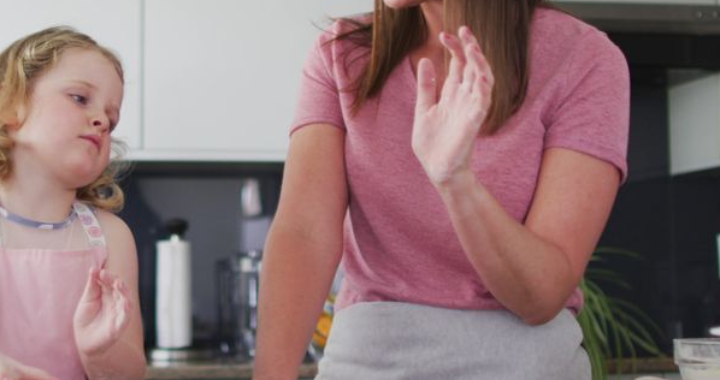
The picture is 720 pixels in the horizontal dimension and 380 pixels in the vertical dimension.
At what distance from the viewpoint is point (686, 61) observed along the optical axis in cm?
307

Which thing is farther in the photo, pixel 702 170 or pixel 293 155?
pixel 702 170

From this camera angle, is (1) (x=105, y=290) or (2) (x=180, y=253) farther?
(2) (x=180, y=253)

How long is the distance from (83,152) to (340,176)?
34 centimetres

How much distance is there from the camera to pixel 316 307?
1397 mm

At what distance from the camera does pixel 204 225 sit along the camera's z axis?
10.8 feet

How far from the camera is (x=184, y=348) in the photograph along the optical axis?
2998 mm

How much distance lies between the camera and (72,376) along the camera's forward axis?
4.87 ft

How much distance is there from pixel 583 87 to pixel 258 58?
1.67m

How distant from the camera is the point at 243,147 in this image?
2953mm

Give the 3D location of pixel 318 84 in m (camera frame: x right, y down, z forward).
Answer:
(-0.05, -0.13, 1.50)

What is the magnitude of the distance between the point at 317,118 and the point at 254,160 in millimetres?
1512

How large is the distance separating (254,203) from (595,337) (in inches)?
39.8

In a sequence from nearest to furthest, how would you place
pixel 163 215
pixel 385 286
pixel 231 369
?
1. pixel 385 286
2. pixel 231 369
3. pixel 163 215

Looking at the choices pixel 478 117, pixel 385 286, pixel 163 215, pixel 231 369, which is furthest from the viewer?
pixel 163 215

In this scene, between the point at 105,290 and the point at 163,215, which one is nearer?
the point at 105,290

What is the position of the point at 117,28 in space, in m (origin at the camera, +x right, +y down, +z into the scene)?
(-0.58, -0.39, 2.90)

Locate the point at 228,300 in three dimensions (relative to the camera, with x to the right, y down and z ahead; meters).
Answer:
(-0.34, 0.29, 3.22)

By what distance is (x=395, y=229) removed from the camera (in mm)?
1398

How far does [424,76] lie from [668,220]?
2.49 m

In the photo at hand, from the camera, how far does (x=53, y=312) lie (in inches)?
59.6

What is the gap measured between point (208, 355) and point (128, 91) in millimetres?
663

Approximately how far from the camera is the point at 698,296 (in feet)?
11.6
